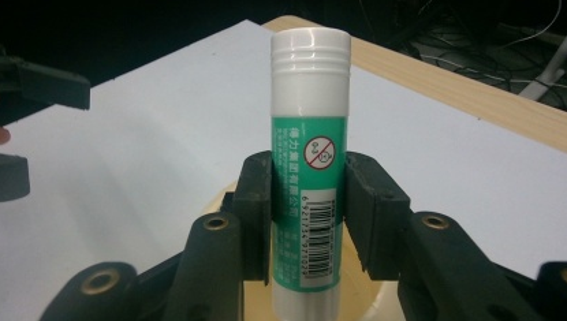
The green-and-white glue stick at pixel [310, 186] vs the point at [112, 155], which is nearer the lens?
the green-and-white glue stick at pixel [310, 186]
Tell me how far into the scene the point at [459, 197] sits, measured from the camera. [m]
about 0.24 m
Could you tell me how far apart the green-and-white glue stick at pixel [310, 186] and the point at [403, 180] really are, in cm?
about 20 cm
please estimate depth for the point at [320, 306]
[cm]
about 9 cm
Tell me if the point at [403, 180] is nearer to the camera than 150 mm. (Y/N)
N
